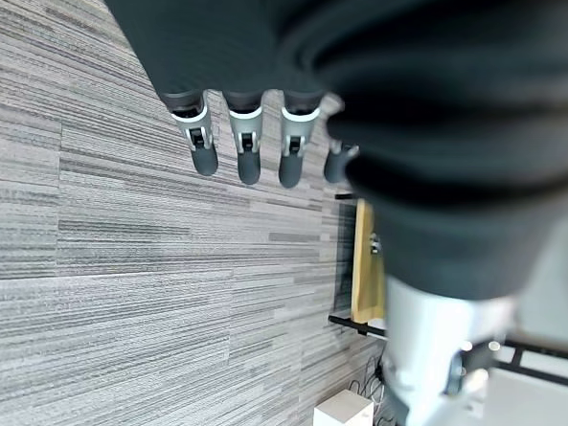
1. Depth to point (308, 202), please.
104.8 cm or so.
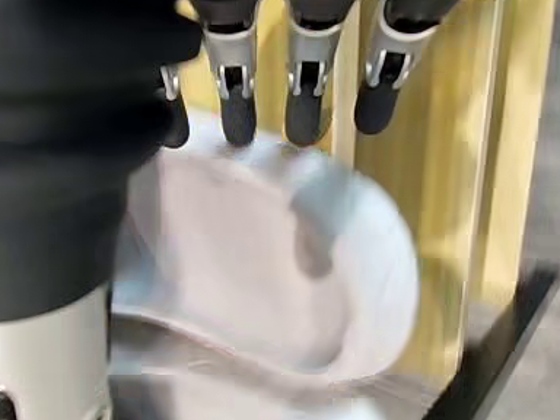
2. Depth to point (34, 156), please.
4.9 cm or so.
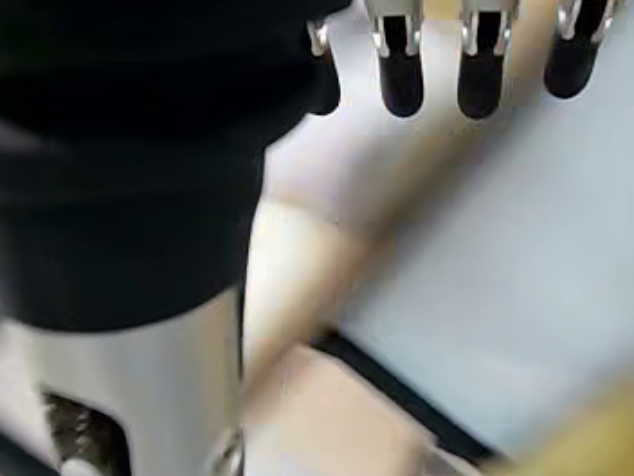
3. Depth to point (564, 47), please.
15.3 cm or so.
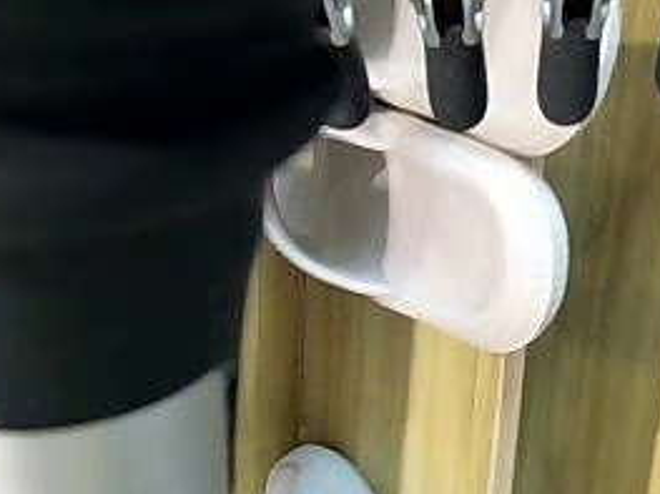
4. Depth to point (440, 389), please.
38.0 cm or so.
